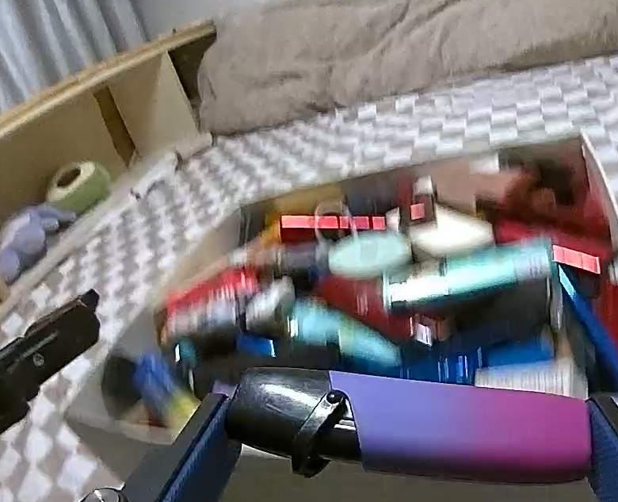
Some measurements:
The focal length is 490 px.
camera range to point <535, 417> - 91 mm
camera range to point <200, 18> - 1431 mm
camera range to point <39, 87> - 1135 mm
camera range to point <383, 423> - 96 mm
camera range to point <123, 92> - 1266 mm
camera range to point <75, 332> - 182 mm
